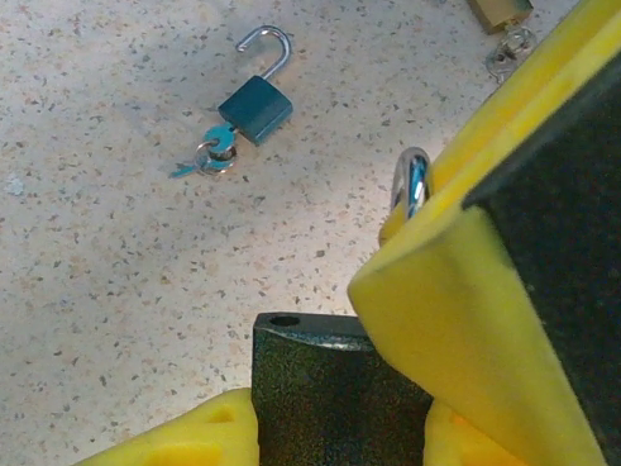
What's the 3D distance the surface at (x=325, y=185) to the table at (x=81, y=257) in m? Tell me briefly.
Around 0.111 m, point to point.
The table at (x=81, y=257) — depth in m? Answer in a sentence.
Its depth is about 0.216 m.
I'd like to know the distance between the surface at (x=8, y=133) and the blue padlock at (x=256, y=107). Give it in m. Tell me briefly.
Close to 0.113 m.
